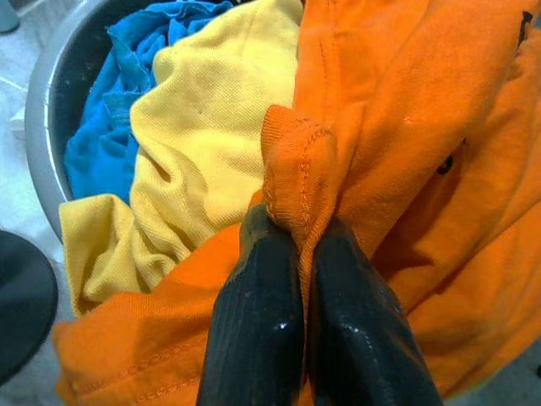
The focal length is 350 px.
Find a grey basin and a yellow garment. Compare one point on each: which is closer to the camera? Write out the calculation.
Grey basin: pixel (37, 111), depth ≈ 20.2 cm
Yellow garment: pixel (194, 161), depth ≈ 16.2 cm
Compare the depths: 16.2 < 20.2
Closer: yellow garment
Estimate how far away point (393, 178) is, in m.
0.095
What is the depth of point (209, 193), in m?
0.154
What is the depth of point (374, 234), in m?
0.099
